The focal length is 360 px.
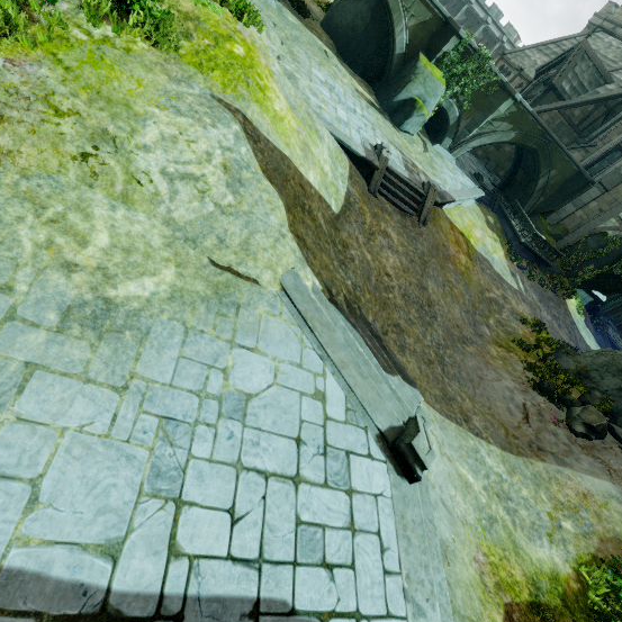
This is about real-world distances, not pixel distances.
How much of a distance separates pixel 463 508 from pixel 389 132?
16.8 meters

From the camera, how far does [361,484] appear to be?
5640mm

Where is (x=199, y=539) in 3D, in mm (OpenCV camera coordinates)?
(-1190, 2425, 3956)

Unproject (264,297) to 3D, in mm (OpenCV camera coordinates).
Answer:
(-825, -252, 6402)

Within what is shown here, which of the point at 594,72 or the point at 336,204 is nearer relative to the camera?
the point at 336,204

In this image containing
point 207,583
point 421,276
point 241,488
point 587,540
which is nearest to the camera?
point 207,583

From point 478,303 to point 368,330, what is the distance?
10261 millimetres

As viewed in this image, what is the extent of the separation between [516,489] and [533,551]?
1.37m

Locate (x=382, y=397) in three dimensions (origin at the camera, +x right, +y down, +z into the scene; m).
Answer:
(1.35, 1.61, 6.88)

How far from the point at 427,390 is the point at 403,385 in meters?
1.70

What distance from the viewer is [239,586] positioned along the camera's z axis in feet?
13.0

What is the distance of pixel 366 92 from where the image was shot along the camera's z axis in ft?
63.1

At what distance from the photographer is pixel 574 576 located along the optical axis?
26.6 ft

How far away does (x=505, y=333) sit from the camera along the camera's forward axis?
16.9 metres

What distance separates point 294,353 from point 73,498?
3.48 m

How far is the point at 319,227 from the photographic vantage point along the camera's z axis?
31.7ft

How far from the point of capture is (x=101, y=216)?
518cm

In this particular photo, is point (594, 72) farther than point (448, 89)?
Yes

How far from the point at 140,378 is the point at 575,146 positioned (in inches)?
1378

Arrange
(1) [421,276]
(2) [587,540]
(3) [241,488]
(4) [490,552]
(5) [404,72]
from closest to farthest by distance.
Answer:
(3) [241,488] < (4) [490,552] < (2) [587,540] < (1) [421,276] < (5) [404,72]

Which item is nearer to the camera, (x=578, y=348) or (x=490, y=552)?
(x=490, y=552)

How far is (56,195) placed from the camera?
491 cm

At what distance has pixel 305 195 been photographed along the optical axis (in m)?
9.44
